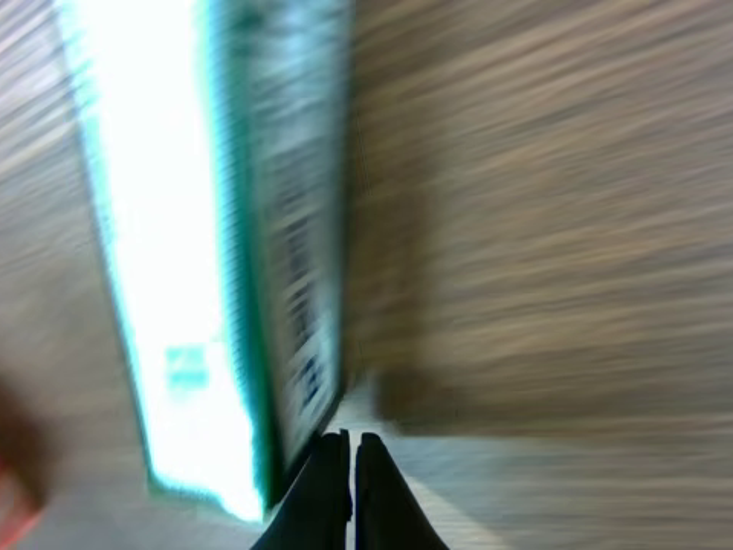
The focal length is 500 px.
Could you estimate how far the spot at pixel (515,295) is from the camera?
8.6cm

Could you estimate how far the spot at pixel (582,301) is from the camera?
8.2cm

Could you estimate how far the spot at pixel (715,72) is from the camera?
6.7cm

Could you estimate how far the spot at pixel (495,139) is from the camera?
7.9cm

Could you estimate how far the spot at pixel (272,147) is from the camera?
6.3cm

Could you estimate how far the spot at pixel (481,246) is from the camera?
8.5cm

